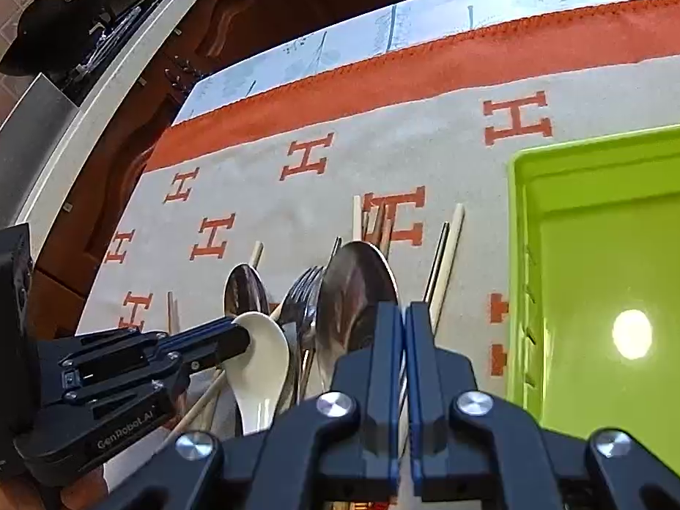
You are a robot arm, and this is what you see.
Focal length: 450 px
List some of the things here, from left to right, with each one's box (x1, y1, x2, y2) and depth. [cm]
- large metal spoon: [315, 240, 398, 388]; 14.3 cm
- wooden chopstick: [364, 204, 387, 248]; 29.0 cm

